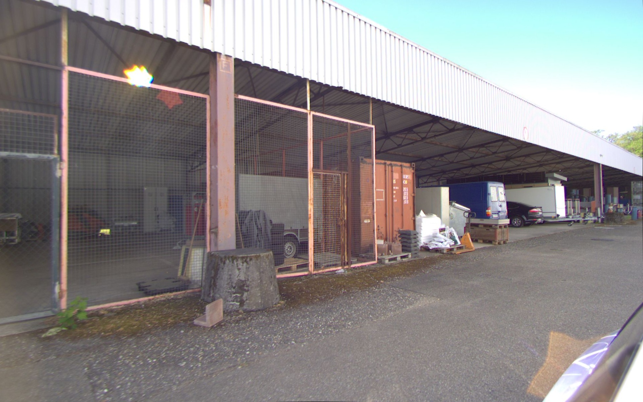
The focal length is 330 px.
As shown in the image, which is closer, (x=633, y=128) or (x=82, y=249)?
(x=82, y=249)

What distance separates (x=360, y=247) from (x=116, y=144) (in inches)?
547

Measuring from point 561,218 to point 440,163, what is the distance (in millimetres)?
10310

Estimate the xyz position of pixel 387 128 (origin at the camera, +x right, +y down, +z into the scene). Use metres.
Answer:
(3.44, -3.26, 16.28)

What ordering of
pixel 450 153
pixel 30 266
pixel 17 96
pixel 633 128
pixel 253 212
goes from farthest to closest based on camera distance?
pixel 633 128 > pixel 450 153 > pixel 17 96 > pixel 30 266 > pixel 253 212

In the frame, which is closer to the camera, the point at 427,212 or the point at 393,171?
the point at 393,171

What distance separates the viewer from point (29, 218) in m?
14.8

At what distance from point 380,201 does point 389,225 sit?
75 centimetres

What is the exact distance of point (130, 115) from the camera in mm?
12272

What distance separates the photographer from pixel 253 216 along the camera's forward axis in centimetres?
629

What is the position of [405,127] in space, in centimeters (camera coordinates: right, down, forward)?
(436, -329, 1636)

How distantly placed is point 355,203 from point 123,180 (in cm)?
1388

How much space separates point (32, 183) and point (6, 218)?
409 cm

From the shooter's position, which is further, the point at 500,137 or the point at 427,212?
the point at 500,137

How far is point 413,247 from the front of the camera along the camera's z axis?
8715mm

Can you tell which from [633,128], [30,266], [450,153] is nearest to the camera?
[30,266]

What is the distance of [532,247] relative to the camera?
34.6 ft

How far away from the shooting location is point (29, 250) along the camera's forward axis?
1059 centimetres

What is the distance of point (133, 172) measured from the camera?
57.3 ft

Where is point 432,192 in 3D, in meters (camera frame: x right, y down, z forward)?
(4.26, -0.18, 12.24)

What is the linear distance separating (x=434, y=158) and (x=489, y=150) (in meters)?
3.85

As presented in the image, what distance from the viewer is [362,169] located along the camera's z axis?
8.78m

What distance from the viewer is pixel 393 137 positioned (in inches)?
737
